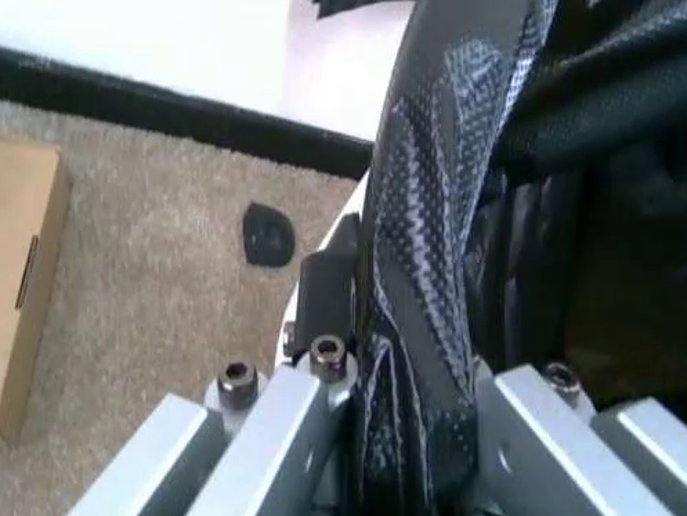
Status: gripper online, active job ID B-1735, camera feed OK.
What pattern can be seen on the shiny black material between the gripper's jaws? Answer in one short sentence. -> It has a pattern of small dots.
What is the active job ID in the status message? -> Job ID B-1735
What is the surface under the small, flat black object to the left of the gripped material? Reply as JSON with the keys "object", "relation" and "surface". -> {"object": "small flat black object", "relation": "on", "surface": "carpet"}
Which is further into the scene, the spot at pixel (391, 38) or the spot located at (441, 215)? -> the spot at pixel (391, 38)
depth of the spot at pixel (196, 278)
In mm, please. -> Around 453 mm.
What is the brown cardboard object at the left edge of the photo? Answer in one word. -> Box
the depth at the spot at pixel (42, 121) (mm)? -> Maybe 443 mm.
